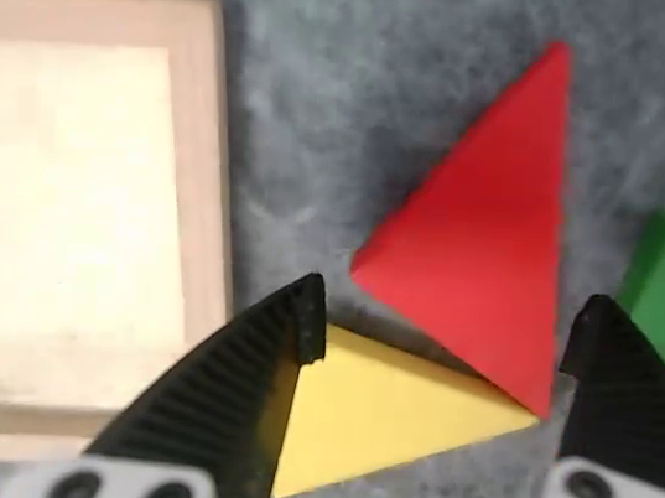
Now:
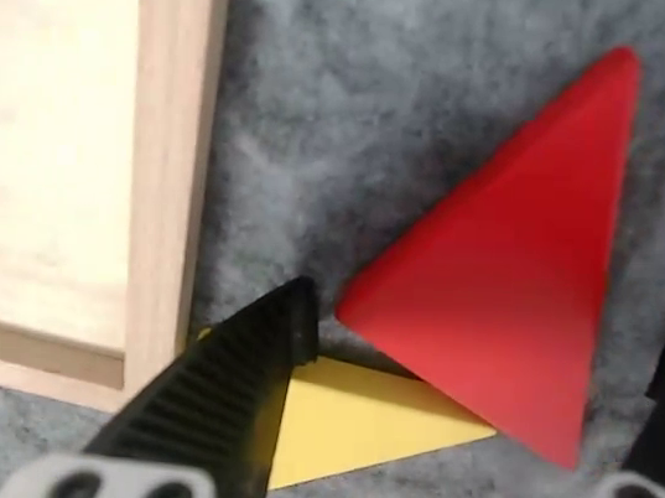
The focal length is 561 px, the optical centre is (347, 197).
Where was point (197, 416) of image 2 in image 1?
on the gripper
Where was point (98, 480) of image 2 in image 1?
on the gripper
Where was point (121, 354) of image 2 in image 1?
hidden
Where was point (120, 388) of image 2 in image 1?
hidden
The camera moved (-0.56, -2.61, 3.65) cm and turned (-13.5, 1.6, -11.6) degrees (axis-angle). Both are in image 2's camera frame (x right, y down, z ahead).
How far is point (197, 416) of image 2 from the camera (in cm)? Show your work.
In image 1: it moves with the camera, so can't triangulate
Estimated depth ≈ 8.6 cm
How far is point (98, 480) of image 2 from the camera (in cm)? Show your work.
In image 1: it moves with the camera, so can't triangulate
Estimated depth ≈ 7.2 cm
